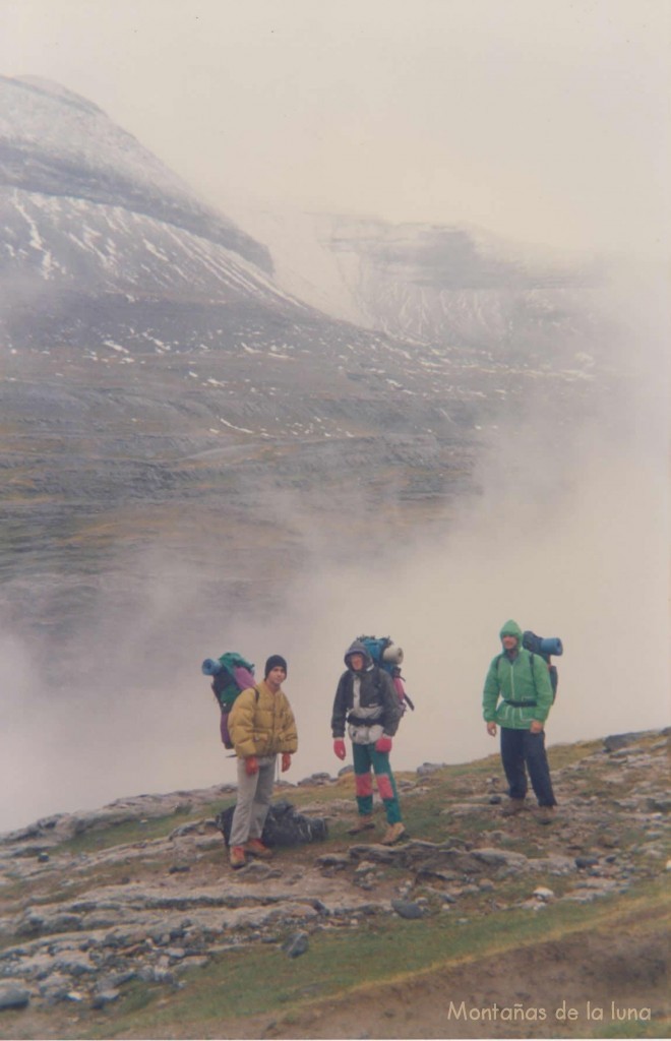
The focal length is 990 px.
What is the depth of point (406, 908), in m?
9.641
